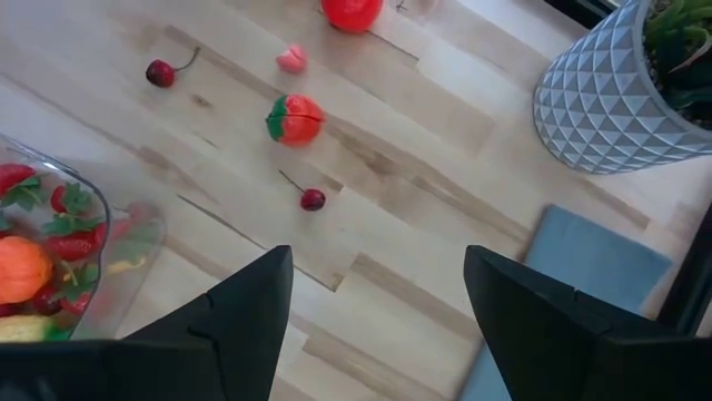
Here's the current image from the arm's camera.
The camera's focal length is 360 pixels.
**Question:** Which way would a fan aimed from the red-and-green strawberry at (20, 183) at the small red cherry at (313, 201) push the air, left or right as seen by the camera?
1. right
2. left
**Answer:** 1.

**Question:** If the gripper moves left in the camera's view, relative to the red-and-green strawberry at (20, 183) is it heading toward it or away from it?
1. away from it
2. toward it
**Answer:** 2.

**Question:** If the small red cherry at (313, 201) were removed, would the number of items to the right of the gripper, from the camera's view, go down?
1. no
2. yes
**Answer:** 1.

